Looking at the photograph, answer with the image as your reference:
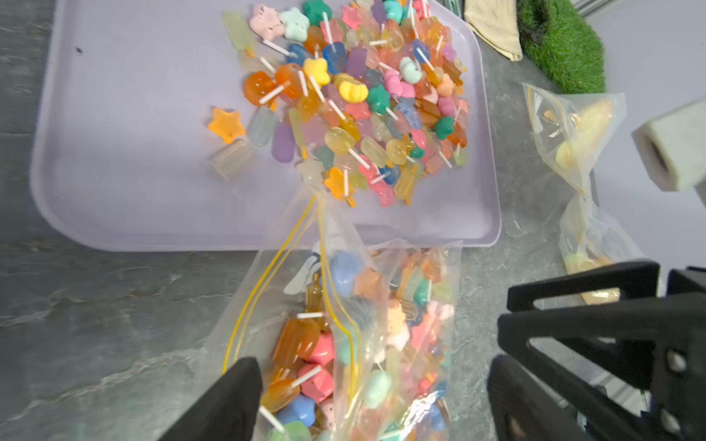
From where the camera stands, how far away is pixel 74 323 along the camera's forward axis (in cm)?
15.1

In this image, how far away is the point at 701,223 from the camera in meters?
0.497

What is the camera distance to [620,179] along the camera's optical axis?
0.589 m

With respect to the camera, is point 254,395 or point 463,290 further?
point 463,290

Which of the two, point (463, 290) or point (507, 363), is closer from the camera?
point (507, 363)

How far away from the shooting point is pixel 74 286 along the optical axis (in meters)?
0.152

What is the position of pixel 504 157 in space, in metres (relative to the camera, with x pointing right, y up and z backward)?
(0.211, 0.082, -0.397)

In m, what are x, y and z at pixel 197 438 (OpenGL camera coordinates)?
(-0.033, -0.044, -0.068)

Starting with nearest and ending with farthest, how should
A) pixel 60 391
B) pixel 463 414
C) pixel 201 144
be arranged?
pixel 60 391, pixel 201 144, pixel 463 414

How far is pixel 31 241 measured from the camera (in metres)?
0.146

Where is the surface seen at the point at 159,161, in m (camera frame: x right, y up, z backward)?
(-0.110, 0.032, -0.174)

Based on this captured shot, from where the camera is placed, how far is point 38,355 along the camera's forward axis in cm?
14.3

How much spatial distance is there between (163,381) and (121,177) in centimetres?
10.4

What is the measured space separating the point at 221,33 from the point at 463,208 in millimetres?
269

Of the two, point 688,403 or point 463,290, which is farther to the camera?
point 463,290

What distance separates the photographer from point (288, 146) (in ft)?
0.708

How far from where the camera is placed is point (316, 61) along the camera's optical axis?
21.6cm

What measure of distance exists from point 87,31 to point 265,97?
3.72 inches

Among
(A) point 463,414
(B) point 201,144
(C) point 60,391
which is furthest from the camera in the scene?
(A) point 463,414

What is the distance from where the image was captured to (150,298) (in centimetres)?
16.7

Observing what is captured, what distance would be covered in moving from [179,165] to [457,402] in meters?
0.300

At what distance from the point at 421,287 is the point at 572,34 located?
0.572 m

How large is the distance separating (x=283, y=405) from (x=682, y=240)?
0.729 metres
